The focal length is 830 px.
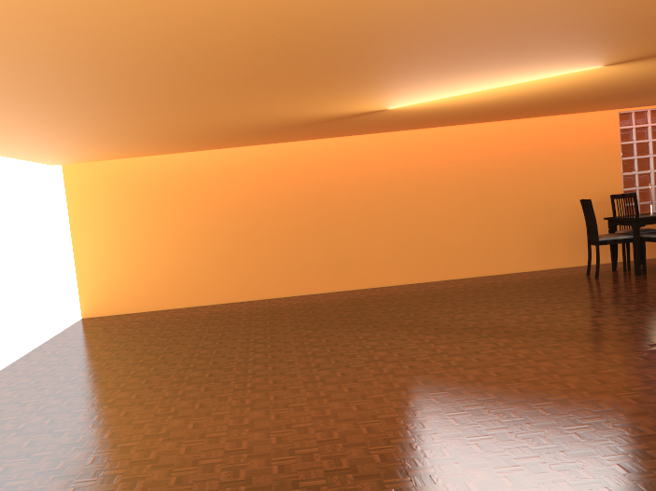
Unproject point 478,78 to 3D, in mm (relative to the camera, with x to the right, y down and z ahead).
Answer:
(920, -1022, 5188)

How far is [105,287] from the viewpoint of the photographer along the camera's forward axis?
9285 mm

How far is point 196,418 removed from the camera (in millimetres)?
4291

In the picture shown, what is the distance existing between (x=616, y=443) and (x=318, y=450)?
1.22m

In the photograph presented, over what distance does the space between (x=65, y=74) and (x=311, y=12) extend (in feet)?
4.04

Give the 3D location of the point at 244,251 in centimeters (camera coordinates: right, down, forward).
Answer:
(-95, 7, 939)

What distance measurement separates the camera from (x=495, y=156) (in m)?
9.57

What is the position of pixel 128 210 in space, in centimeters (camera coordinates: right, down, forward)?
(-225, -40, 926)

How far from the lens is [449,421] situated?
12.5 ft

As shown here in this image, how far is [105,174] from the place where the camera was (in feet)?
30.3

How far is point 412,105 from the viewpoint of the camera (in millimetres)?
6431

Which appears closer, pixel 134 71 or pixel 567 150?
pixel 134 71

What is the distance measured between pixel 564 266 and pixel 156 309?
4.72 meters

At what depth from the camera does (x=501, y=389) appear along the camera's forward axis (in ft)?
14.2

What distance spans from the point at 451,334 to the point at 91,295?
15.8ft

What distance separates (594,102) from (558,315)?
255 centimetres

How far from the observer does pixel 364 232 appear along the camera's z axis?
31.1 ft

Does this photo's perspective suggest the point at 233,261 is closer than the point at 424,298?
No

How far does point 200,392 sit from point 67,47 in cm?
250

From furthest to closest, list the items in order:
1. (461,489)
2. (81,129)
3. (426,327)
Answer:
(426,327) → (81,129) → (461,489)

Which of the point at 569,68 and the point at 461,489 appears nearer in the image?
the point at 461,489

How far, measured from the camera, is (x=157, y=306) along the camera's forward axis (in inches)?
368

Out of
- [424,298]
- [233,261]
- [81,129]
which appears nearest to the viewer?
[81,129]
